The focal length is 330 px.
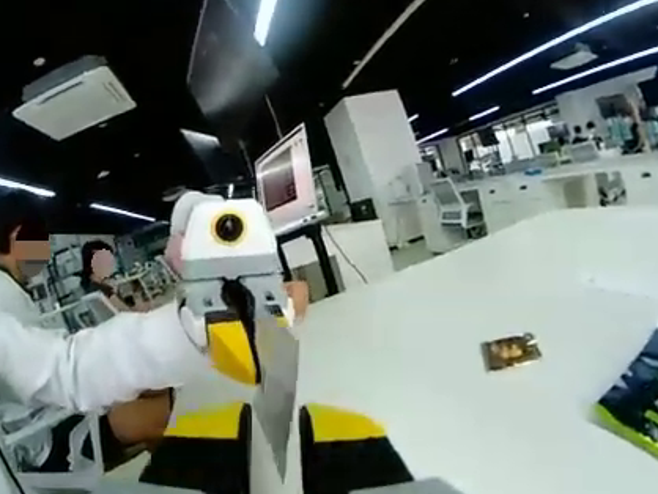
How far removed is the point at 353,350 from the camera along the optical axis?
44.0cm

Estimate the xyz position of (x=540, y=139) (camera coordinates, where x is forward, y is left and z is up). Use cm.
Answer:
(428.7, -342.7, 170.0)

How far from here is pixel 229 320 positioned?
0.640ft

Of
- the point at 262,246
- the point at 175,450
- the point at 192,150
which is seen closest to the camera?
the point at 175,450

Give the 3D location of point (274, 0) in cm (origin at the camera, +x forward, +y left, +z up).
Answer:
(192.8, 31.4, 182.5)

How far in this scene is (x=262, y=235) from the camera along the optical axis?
0.878 ft

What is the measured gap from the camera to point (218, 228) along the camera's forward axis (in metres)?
0.254

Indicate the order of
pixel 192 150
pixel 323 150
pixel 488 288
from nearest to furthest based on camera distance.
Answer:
pixel 488 288 < pixel 192 150 < pixel 323 150

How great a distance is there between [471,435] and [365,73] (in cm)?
464.2

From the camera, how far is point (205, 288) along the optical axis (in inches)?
9.54

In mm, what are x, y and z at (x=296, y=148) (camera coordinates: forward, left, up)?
(861, 81, 265)

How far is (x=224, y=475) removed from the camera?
63 mm

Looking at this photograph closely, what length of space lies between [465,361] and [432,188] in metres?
3.499

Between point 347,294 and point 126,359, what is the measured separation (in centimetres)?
48.4

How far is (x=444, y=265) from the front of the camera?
2.377 feet

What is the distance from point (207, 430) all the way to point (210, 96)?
113.2cm

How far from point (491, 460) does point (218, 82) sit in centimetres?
107.0

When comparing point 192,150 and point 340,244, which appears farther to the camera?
point 340,244

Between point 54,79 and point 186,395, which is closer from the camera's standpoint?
point 186,395

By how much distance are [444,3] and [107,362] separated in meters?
3.870

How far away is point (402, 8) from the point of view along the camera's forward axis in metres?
2.681

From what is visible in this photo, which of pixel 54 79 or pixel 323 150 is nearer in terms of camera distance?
pixel 54 79

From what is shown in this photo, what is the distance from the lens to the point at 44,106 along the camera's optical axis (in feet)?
5.810
